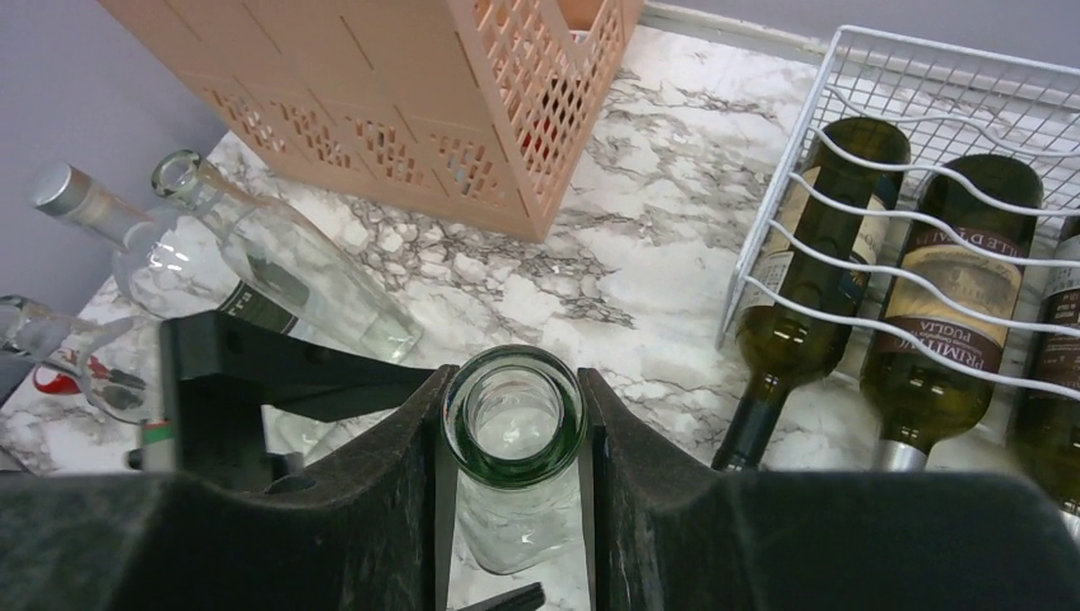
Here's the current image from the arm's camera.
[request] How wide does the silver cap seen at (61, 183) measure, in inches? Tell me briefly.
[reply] Approximately 1.3 in.
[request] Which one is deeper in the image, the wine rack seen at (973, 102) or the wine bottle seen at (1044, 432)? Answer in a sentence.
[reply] The more distant is the wine rack.
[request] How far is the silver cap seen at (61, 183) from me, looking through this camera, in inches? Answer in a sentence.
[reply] The depth is 12.9 in.
